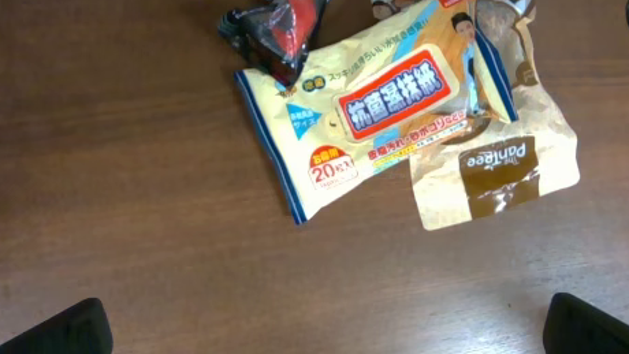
The side-to-side move that centers the gripper on the packet at column 373, row 105 is 3.5 cm to the right.
To be level with the packet at column 373, row 105, the gripper must still advance 27.2 cm.
